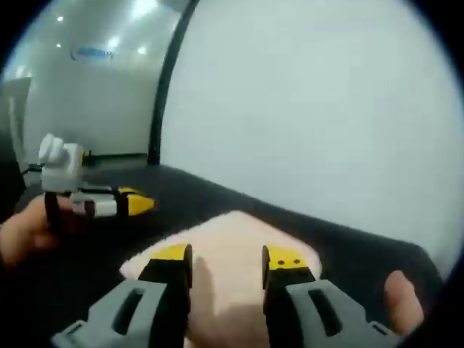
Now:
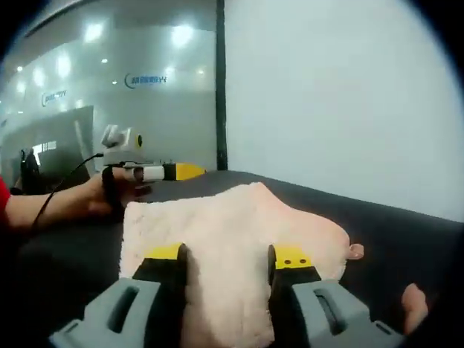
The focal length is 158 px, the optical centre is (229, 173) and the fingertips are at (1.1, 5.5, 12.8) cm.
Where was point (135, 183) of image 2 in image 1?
[86, 217]
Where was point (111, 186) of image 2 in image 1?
[56, 217]
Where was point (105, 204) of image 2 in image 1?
[50, 237]
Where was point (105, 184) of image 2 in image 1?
[48, 216]
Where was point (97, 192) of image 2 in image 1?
[40, 224]
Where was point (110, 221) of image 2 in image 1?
[60, 256]
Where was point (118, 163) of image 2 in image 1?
[63, 192]
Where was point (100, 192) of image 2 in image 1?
[44, 224]
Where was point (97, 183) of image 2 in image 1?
[39, 213]
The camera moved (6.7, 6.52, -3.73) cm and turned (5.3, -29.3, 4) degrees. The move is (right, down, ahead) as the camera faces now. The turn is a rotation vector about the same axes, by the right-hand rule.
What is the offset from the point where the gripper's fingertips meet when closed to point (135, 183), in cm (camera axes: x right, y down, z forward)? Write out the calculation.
Same point in image 1: (86, 217)
Lens distortion: too large to triangulate
Depth ~ 22.5 cm
Right of the camera ~ -15.4 cm
Down from the camera ~ 1.6 cm
Offset = (right, down, depth) - fingertips = (-15.4, 1.6, 22.5) - (1.1, 5.5, 12.8) = (-16.5, -3.9, 9.7) cm
Between the fingers? no
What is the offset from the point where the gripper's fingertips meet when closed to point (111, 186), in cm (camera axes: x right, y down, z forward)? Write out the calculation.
Same point in image 1: (56, 217)
Lens distortion: too large to triangulate
Depth ~ 21.8 cm
Right of the camera ~ -20.8 cm
Down from the camera ~ 2.2 cm
Offset = (right, down, depth) - fingertips = (-20.8, 2.2, 21.8) - (1.1, 5.5, 12.8) = (-21.9, -3.3, 9.0) cm
Between the fingers? no
